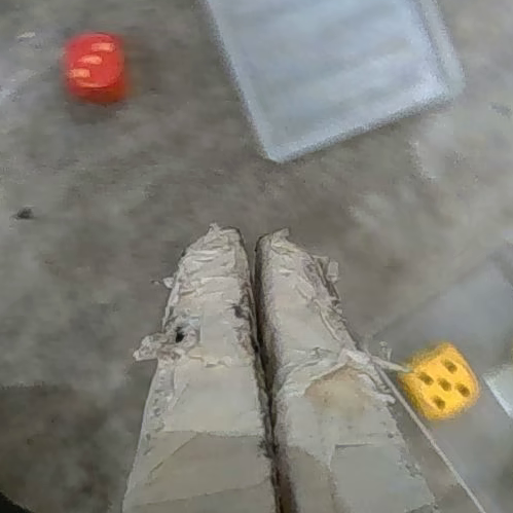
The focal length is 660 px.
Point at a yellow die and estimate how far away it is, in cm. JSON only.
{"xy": [438, 381], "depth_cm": 53.8}
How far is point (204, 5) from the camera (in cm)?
60.0
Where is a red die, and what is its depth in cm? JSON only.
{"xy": [94, 67], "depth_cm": 55.5}
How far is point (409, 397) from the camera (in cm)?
58.6
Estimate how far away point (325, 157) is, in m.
0.59
